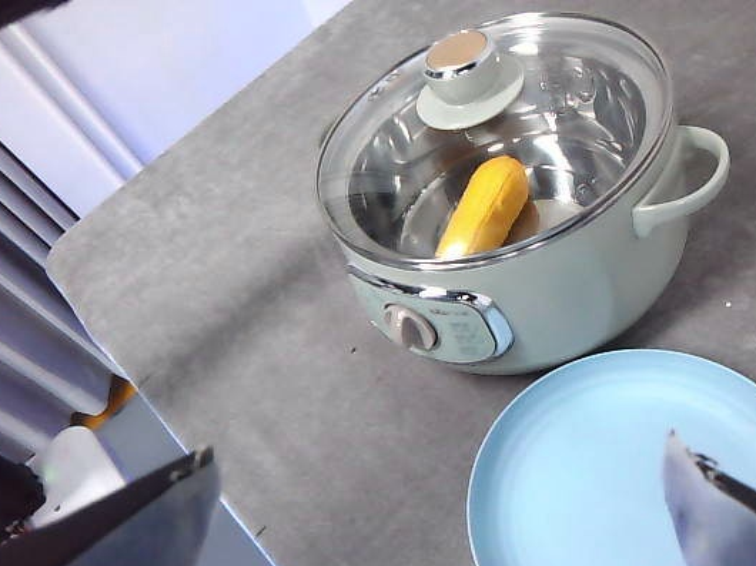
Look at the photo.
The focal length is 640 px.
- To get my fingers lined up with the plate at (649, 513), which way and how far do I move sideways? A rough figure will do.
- right by 12 cm
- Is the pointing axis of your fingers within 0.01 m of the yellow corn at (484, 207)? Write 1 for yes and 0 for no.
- 0
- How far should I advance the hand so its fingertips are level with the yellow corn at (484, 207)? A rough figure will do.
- approximately 35 cm
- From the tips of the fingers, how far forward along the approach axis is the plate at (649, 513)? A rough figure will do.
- approximately 20 cm
